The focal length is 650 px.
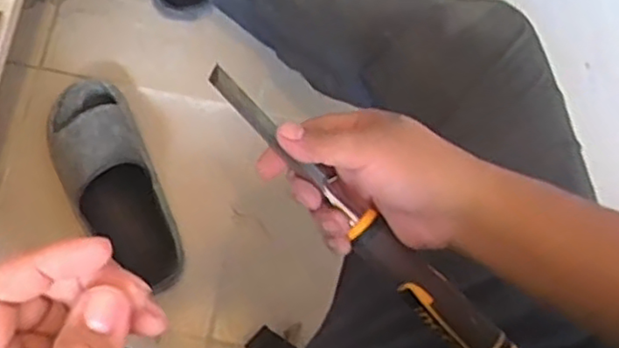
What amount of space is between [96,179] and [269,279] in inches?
9.75

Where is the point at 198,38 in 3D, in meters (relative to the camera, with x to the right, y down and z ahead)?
(-0.153, -0.189, 0.889)

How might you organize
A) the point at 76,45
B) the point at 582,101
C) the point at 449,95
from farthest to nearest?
the point at 582,101 → the point at 76,45 → the point at 449,95

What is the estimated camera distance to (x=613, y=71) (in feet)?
3.06

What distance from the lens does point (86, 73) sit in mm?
851

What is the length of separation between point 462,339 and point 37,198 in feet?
2.01

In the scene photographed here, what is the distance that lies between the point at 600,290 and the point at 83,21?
729 mm

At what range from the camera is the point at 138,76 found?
2.923ft

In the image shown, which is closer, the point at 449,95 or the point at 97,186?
the point at 449,95

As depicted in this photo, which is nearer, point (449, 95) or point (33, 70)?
point (449, 95)

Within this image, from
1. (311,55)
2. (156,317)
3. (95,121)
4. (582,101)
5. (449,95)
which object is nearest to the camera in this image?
(156,317)

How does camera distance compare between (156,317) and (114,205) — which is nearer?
(156,317)

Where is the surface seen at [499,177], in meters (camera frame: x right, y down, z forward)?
(0.112, 0.002, 0.406)

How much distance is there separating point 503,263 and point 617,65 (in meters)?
0.63

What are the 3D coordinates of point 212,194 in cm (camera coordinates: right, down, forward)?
(-12.6, 2.7, 83.8)

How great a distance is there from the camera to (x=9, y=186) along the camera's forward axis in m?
0.81

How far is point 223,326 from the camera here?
812 mm

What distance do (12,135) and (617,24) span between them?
0.82 meters

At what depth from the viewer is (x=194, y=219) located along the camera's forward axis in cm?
83.5

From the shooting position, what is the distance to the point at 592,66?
94.1cm

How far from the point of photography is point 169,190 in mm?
836

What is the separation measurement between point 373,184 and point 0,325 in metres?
0.24

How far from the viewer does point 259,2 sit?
2.418 feet
